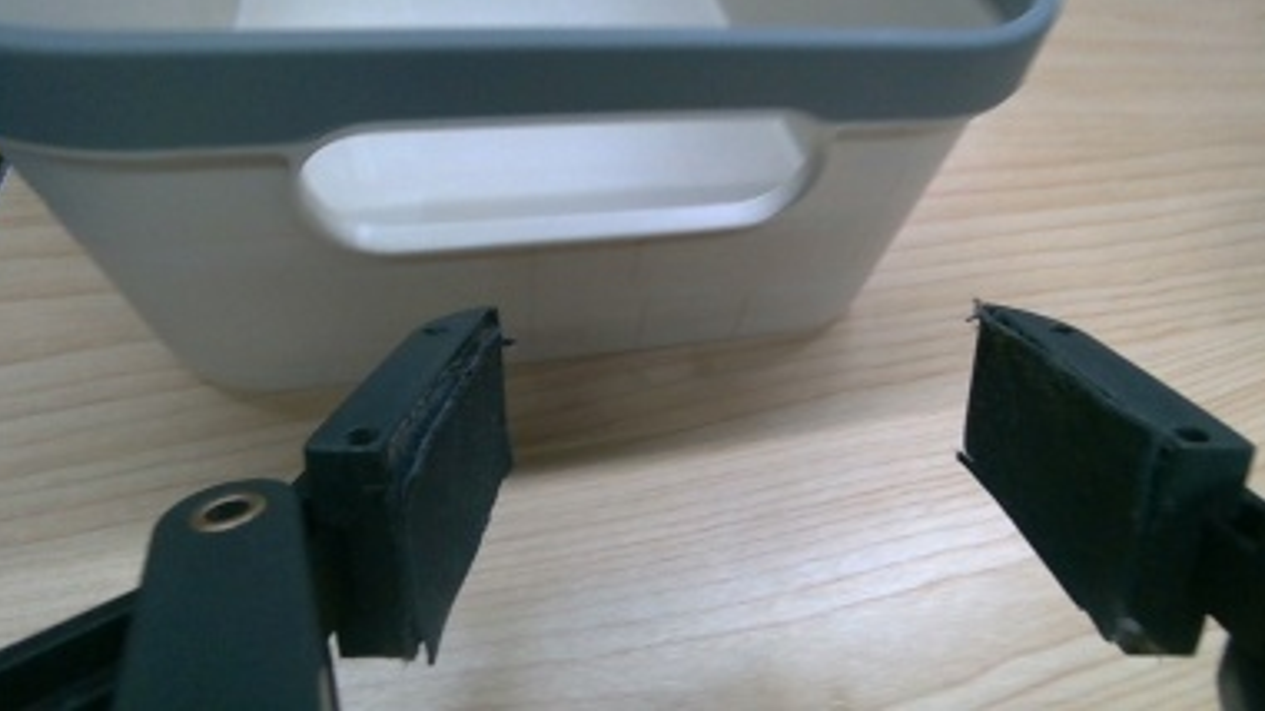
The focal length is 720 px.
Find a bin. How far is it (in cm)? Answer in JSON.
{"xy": [363, 121], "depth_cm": 10.0}
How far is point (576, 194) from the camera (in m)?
0.22
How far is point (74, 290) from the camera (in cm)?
17.1
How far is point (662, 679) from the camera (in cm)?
13.4
